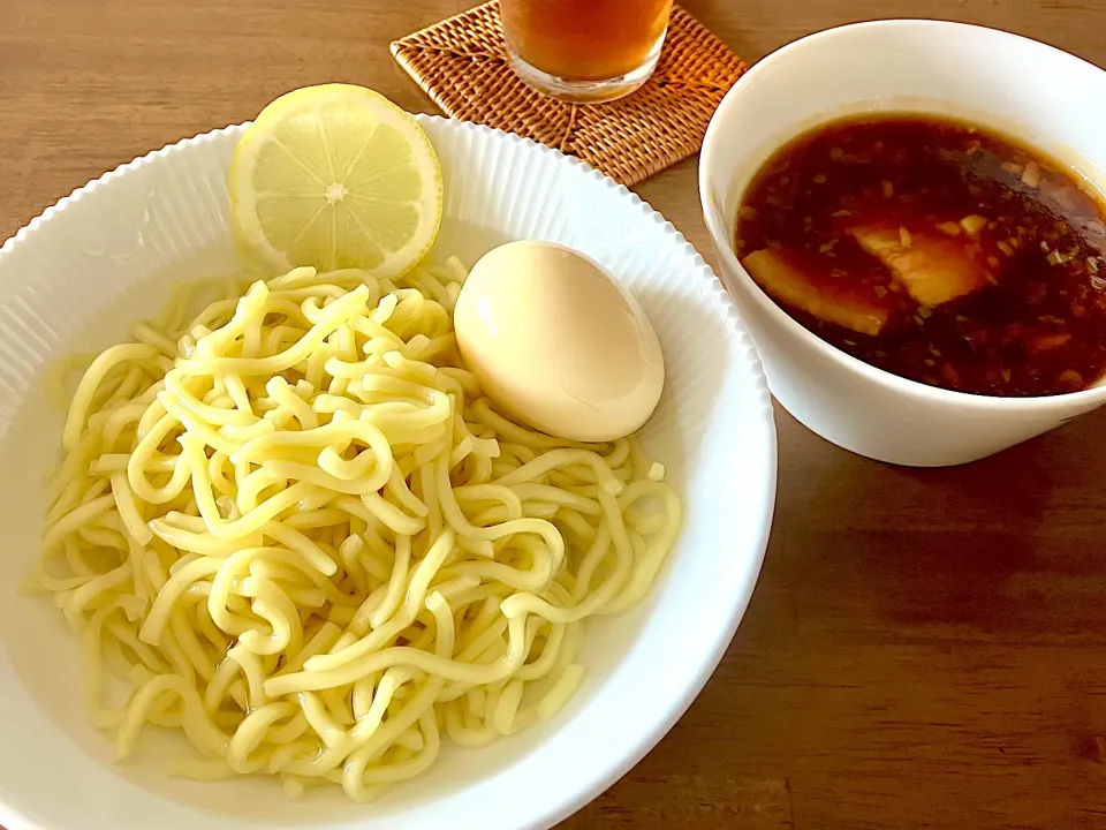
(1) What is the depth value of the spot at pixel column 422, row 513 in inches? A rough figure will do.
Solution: About 13 inches from the camera.
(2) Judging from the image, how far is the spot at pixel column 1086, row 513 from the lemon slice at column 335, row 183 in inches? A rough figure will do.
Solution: Somewhere around 8 inches.
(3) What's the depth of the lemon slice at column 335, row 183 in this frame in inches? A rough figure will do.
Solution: Close to 15 inches.
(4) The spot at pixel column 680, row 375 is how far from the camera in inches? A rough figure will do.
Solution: Close to 14 inches.
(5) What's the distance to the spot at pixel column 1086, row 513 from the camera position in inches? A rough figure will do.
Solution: Looks like 15 inches.
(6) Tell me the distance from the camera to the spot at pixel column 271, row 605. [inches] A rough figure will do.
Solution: 13 inches from the camera.
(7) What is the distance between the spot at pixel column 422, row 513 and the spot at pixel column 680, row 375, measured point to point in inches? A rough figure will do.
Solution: 3 inches or so.
